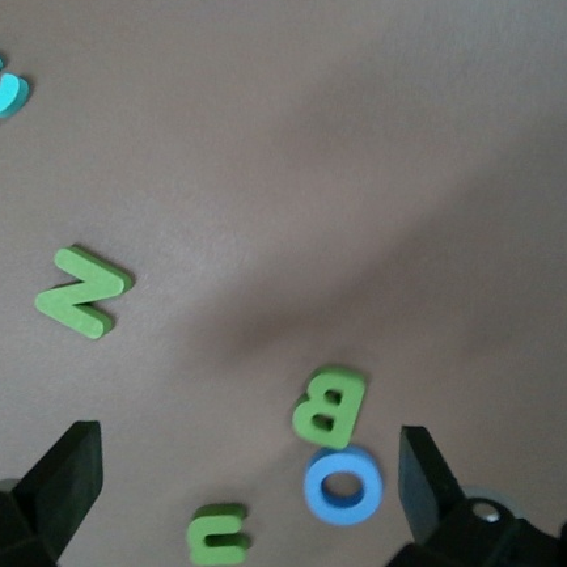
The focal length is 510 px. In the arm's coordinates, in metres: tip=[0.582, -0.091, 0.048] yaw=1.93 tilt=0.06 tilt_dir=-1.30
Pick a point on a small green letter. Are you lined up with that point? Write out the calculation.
Small green letter: at (326, 413)
Spot straight below the gripper: (266, 395)
Error right in the image: about 0.026 m
Error up in the image: about -0.005 m
Image right, in the arm's axes = (cos(yaw), sin(yaw)) = (cos(1.93), sin(1.93)) = (-0.352, 0.936)
Image up, in the arm's axes = (-sin(yaw), cos(yaw)) = (-0.936, -0.352)
Move = error right * image right + error up * image up = 0.026 * (-0.352, 0.936) + (-0.005) * (-0.936, -0.352) = (-0.004, 0.026) m
Goal = tip + move = (0.582, -0.091) + (-0.004, 0.026) = (0.578, -0.065) m
Length of the move = sqrt((-0.004)^2 + 0.026^2) = 0.026 m
Lined up (within 0.02 m)? 0.026 >= 0.02, so no
